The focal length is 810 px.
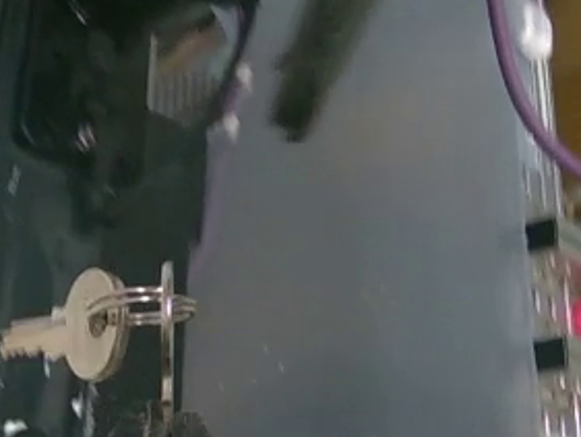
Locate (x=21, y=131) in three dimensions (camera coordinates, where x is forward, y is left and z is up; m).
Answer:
(0.361, 0.121, 0.040)

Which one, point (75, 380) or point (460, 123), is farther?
point (460, 123)

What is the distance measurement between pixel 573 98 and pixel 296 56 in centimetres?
213.9

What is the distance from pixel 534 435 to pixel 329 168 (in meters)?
0.29

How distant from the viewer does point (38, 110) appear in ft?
1.22

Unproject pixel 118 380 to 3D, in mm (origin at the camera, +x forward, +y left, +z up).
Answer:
(362, 78, -74)

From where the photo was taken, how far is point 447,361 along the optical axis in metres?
0.59

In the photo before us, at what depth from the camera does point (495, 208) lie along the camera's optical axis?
70.6 centimetres

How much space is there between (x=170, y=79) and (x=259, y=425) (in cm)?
19.2

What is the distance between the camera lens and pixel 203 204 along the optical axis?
1.445 ft

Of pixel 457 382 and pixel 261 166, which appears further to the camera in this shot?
pixel 457 382

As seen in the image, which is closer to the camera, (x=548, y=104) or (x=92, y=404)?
(x=92, y=404)

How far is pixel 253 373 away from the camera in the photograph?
433mm

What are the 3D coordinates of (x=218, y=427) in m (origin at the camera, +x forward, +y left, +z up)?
(0.403, 0.036, -0.106)

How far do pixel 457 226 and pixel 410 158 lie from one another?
0.234 feet

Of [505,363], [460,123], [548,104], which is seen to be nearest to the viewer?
[505,363]

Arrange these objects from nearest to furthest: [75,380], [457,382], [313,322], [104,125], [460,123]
[75,380], [104,125], [313,322], [457,382], [460,123]

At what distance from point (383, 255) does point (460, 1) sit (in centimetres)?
29.8

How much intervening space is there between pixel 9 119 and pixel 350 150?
0.26 metres

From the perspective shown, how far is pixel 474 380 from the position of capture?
1.999ft

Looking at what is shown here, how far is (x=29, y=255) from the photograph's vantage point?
0.35 meters

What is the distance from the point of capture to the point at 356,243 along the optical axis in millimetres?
540

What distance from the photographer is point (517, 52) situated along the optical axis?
2.681 ft
